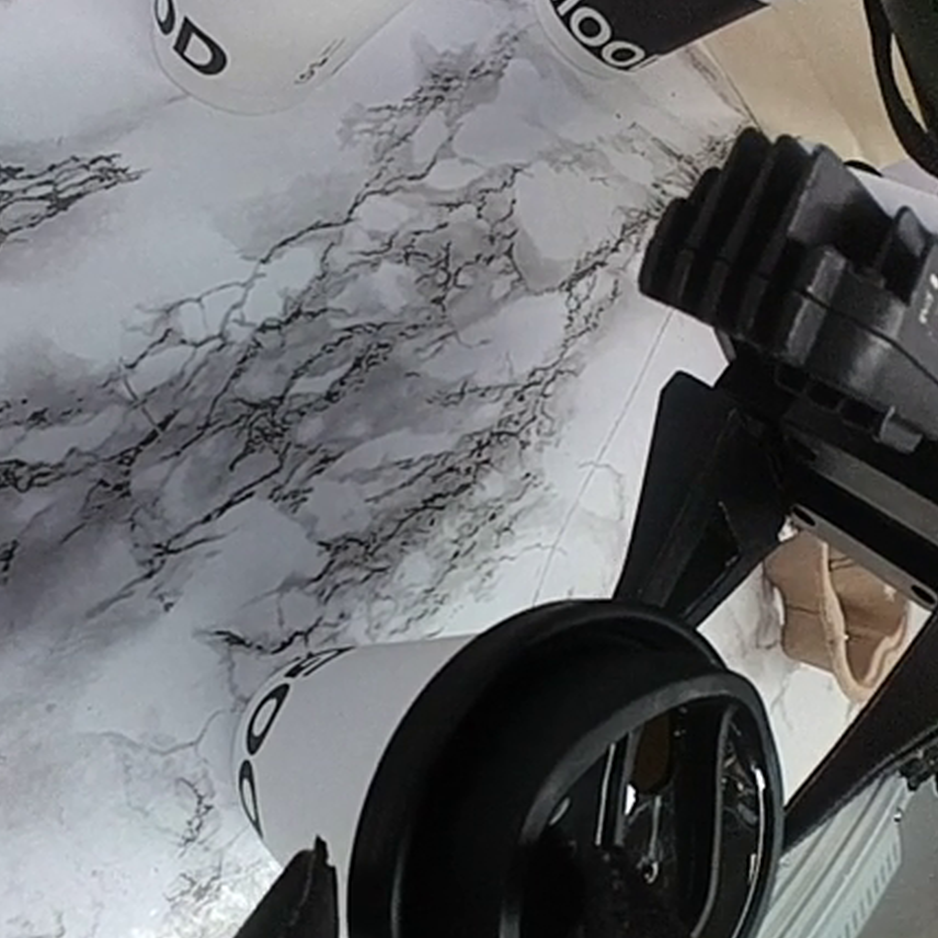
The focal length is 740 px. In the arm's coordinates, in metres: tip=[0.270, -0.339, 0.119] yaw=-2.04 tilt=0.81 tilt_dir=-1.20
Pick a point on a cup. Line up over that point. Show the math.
Cup: at (255, 33)
Where the gripper would land: (459, 884)
Gap right in the image ≈ -0.014 m
Gap up in the image ≈ 0.188 m
Image right, in the arm's axes = (cos(yaw), sin(yaw)) = (cos(-2.04), sin(-2.04)) = (-0.452, -0.892)
Image up, in the arm's axes = (-sin(yaw), cos(yaw)) = (0.892, -0.452)
Move = gap right × image right + gap up × image up = -0.014 × (-0.452, -0.892) + 0.188 × (0.892, -0.452) = (0.174, -0.072) m
Target = tip + move = (0.270, -0.339) + (0.174, -0.072) = (0.444, -0.411) m
Distance to move = √(0.174² + (-0.072)²) = 0.188 m
Lined up before moving (within 0.02 m)? 0.188 ≥ 0.02, so no
